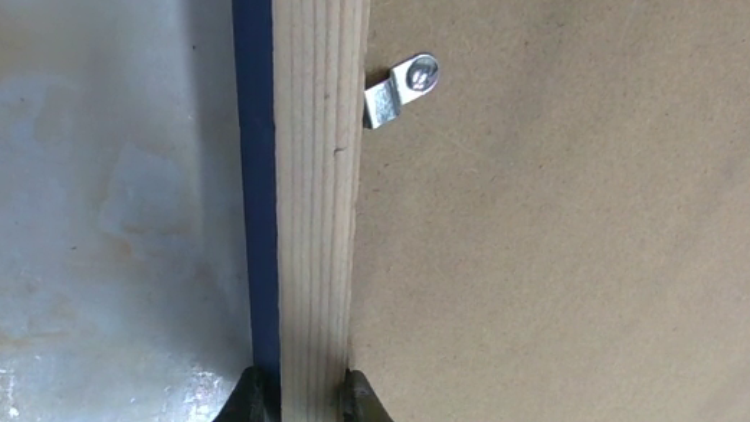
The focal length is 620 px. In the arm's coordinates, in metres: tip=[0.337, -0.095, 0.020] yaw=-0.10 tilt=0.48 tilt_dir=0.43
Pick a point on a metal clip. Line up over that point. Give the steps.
Metal clip: at (412, 78)
Going straight down, the gripper lands at: (306, 386)
Gap right in the picture: about 0.022 m
Gap up in the picture: about 0.070 m
Picture right, in the arm's axes = (cos(yaw), sin(yaw)) = (cos(-0.10), sin(-0.10)) = (0.995, -0.100)
Picture up, in the arm's axes = (-sin(yaw), cos(yaw)) = (0.100, 0.995)
Move = gap right * picture right + gap up * picture up = 0.022 * (0.995, -0.100) + 0.070 * (0.100, 0.995) = (0.029, 0.067) m
Goal = tip + move = (0.337, -0.095) + (0.029, 0.067) = (0.366, -0.028) m
Distance to move = sqrt(0.029^2 + 0.067^2) = 0.073 m
Lined up before moving (within 0.02 m)? 0.073 >= 0.02, so no
